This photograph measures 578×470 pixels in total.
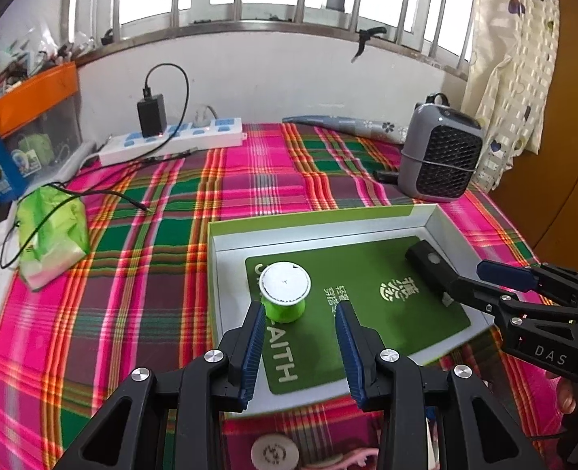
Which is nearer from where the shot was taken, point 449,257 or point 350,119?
point 449,257

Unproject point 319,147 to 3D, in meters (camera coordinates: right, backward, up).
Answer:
(0.050, -0.394, 0.146)

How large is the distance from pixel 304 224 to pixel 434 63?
2.346 feet

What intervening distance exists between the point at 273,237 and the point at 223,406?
0.163 meters

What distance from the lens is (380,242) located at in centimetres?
23.9

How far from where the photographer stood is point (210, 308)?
0.140 meters

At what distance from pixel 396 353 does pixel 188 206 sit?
24.7cm

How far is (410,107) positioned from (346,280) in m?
0.660

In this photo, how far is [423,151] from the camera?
0.253m

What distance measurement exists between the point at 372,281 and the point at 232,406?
0.168 m

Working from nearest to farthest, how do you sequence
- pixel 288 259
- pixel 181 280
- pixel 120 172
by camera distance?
pixel 181 280
pixel 288 259
pixel 120 172

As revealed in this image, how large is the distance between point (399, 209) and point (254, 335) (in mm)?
199

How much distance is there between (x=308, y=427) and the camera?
0.399 ft

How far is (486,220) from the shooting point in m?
0.299

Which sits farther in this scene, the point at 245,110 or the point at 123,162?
the point at 245,110

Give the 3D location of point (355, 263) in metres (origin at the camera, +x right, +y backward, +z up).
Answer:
(0.060, -0.217, -0.026)

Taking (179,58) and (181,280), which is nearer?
(181,280)

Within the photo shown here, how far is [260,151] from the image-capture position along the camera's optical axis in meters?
0.366

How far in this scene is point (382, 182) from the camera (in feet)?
1.077

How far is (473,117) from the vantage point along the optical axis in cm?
48.4

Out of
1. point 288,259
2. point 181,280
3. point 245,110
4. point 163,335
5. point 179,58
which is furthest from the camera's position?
point 245,110

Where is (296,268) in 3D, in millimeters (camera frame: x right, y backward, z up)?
(5, -170, -23)

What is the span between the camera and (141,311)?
169 mm
